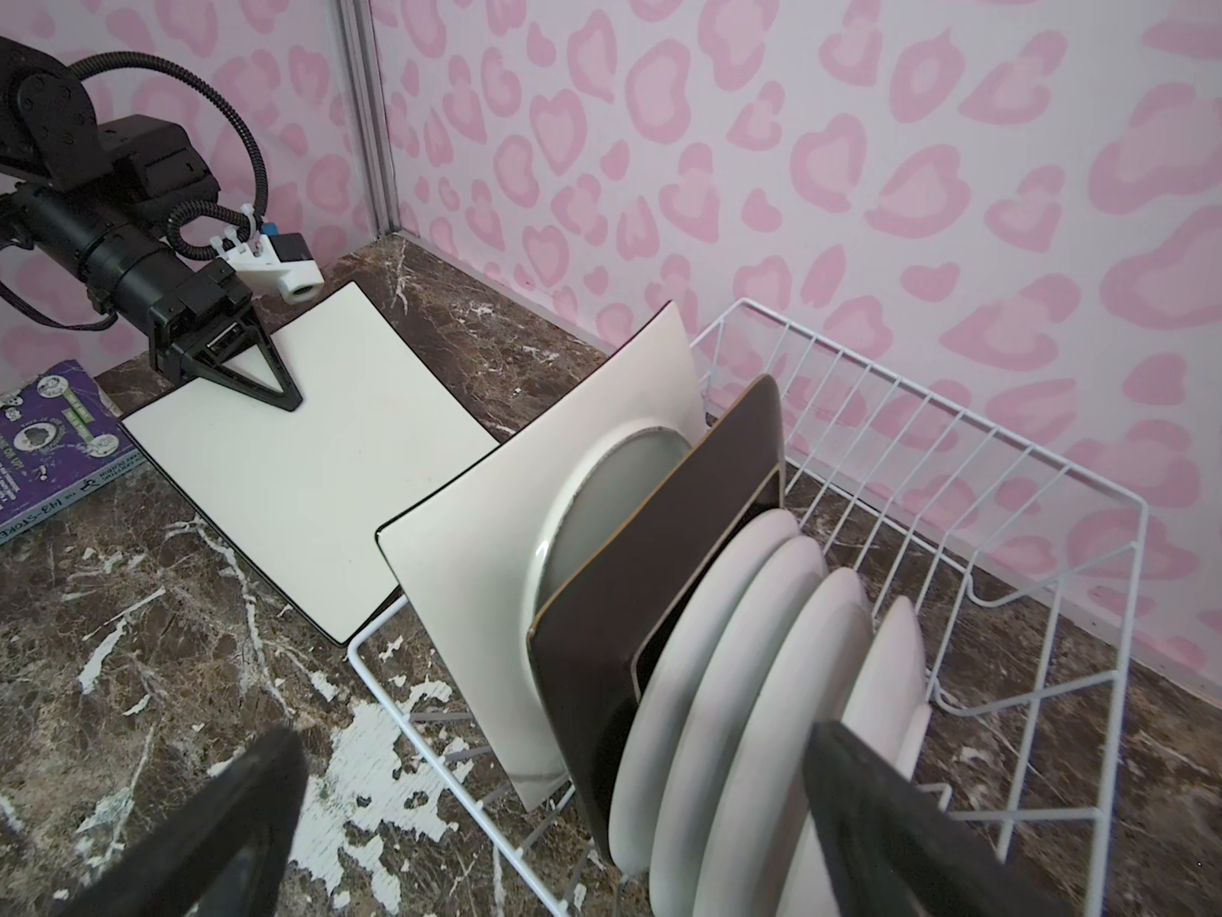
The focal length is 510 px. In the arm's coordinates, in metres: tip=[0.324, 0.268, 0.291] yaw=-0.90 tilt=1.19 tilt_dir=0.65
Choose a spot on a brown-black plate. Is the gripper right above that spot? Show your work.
Brown-black plate: at (604, 625)
Where the gripper would land: (525, 858)
Gap right in the picture ≈ 0.026 m
Gap up in the picture ≈ 0.061 m
Picture right, in the arm's axes = (cos(yaw), sin(yaw)) = (cos(-0.90), sin(-0.90)) = (0.622, -0.783)
Picture up, in the arm's axes = (-sin(yaw), cos(yaw)) = (0.783, 0.622)
Move = gap right × picture right + gap up × picture up = 0.026 × (0.622, -0.783) + 0.061 × (0.783, 0.622) = (0.064, 0.018) m
Goal = tip + move = (0.324, 0.268) + (0.064, 0.018) = (0.388, 0.286) m
Distance to move = √(0.064² + 0.018²) = 0.066 m
Lined up (within 0.02 m)? 0.066 ≥ 0.02, so no
